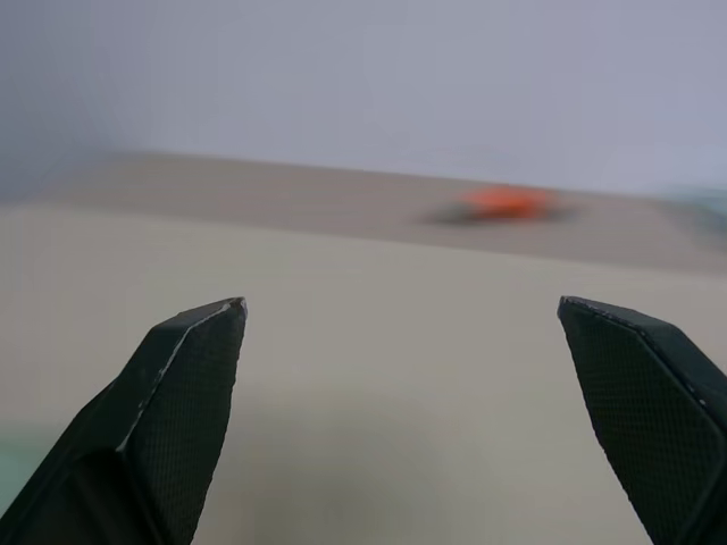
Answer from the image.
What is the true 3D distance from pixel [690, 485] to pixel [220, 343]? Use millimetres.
78
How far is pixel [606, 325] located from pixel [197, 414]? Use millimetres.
74
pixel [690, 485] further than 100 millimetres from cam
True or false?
False.
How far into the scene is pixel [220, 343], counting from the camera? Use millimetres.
85
